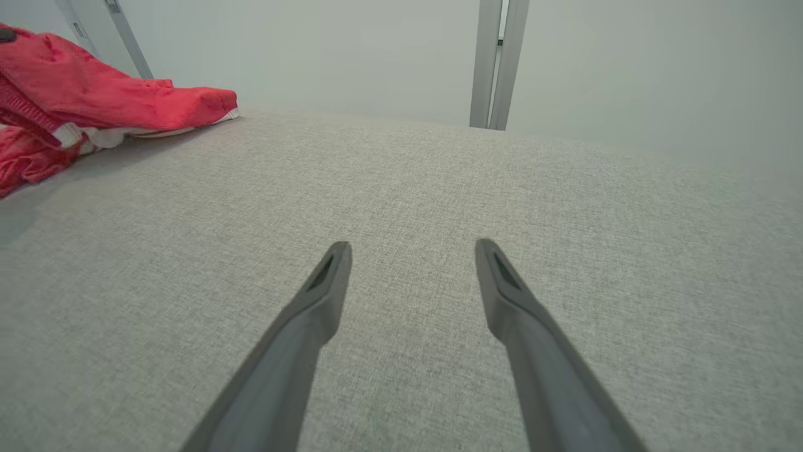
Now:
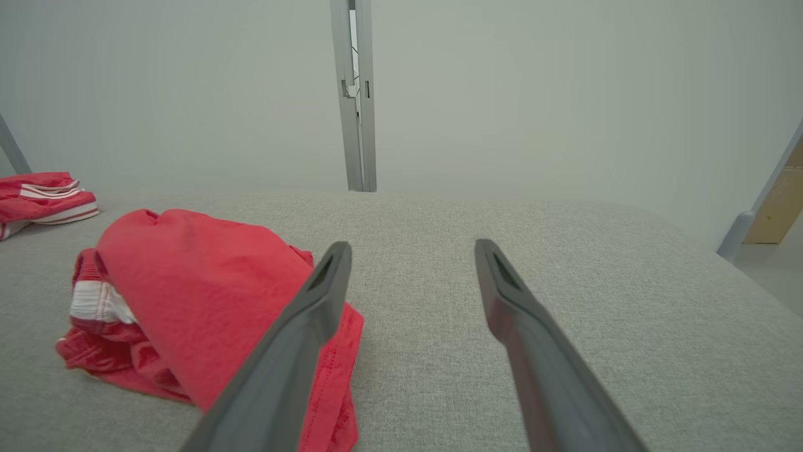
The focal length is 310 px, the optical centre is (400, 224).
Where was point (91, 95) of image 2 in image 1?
[203, 0]
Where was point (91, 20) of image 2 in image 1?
out of view
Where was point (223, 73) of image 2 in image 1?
out of view
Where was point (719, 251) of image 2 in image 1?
out of view
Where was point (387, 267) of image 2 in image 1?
[597, 277]
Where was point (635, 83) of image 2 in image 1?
out of view
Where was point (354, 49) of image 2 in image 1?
out of view
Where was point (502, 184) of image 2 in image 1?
[696, 142]
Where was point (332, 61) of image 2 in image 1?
out of view
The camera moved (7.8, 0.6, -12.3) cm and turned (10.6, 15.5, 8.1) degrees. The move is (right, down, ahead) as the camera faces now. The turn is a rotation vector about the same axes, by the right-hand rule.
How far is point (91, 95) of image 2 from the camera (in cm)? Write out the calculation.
Same point in image 1: (203, 0)
Lens distortion: too large to triangulate
Depth ≈ 73.7 cm
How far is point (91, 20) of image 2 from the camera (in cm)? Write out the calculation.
Same point in image 1: out of view, so can't triangulate
Depth ≈ 65.3 cm
